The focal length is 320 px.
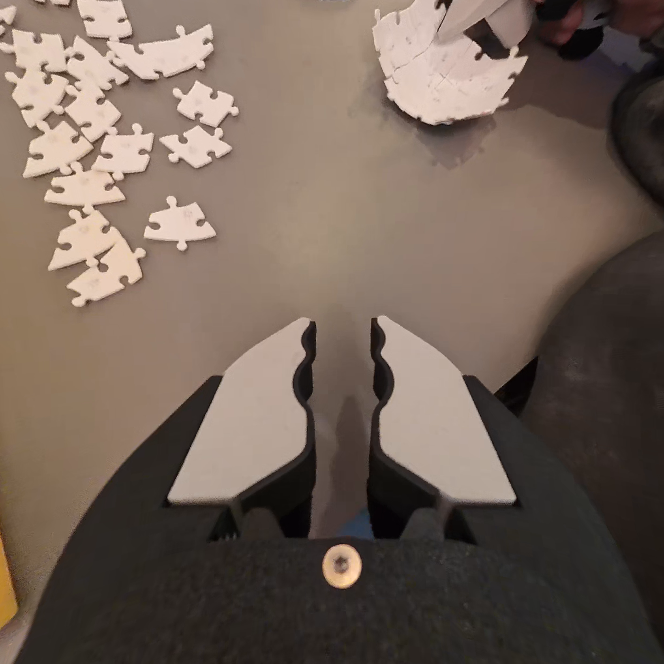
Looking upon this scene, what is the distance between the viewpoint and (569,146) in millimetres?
267

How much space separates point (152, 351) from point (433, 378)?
0.17 metres

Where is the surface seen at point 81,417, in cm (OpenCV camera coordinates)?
(-13.5, 4.7, 17.6)

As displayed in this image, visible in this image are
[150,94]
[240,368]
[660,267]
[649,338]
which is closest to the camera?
[240,368]

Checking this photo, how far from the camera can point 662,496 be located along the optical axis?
13.7 centimetres

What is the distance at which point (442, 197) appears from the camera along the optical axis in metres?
0.24

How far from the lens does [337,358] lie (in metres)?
0.20

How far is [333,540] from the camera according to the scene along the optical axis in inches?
1.98

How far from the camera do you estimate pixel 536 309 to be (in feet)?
0.75

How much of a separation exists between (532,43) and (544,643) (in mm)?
414

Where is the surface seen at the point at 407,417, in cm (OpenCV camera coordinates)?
(1.9, 2.2, 7.8)

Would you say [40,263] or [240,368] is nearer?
[240,368]

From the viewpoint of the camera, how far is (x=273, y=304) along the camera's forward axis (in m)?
0.20

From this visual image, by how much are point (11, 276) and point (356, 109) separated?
245mm

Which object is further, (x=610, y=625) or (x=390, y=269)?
(x=390, y=269)

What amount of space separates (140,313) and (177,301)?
2.1 centimetres

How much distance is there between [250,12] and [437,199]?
7.70 inches

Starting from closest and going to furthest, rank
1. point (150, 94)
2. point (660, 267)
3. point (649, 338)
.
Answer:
point (649, 338) < point (660, 267) < point (150, 94)

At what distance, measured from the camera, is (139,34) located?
0.762 feet

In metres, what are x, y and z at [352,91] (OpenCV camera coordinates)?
(0.016, -0.181, 0.248)

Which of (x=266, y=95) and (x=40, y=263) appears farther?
(x=266, y=95)

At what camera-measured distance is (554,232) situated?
0.810 feet

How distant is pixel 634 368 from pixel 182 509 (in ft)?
0.72
